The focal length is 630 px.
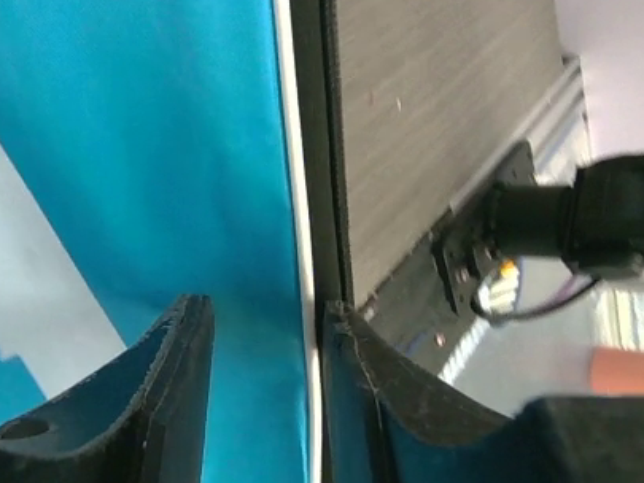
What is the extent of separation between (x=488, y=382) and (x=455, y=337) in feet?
0.291

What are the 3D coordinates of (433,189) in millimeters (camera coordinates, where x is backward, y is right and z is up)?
(-476, 83, 39)

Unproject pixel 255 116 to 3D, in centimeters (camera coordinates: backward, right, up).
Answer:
(-14.1, -1.5, 2.8)

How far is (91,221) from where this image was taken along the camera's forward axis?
0.525 feet

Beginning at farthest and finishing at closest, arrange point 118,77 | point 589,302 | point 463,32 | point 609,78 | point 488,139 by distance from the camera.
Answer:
point 589,302
point 609,78
point 488,139
point 463,32
point 118,77

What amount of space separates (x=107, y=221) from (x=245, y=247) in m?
0.038

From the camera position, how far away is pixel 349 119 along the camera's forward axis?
384 mm

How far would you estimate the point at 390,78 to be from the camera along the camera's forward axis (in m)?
0.419

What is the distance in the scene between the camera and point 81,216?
16.0 centimetres

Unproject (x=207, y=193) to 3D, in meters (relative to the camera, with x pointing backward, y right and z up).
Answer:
(-0.151, -0.028, 0.012)

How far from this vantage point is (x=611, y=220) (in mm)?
459

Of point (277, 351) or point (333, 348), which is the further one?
point (277, 351)

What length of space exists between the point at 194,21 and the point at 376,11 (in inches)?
11.52

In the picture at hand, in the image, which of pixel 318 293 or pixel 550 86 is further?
pixel 550 86

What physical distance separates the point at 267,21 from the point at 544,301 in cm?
61.7

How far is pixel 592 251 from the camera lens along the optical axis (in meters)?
0.473

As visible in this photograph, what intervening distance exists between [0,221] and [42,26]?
0.051m

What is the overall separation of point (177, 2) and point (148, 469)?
0.335 ft

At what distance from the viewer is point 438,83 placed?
476 mm

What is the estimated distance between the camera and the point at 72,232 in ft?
0.531

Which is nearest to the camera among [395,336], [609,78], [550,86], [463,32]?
[395,336]

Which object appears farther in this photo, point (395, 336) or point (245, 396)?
point (395, 336)

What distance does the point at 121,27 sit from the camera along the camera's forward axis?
138 mm
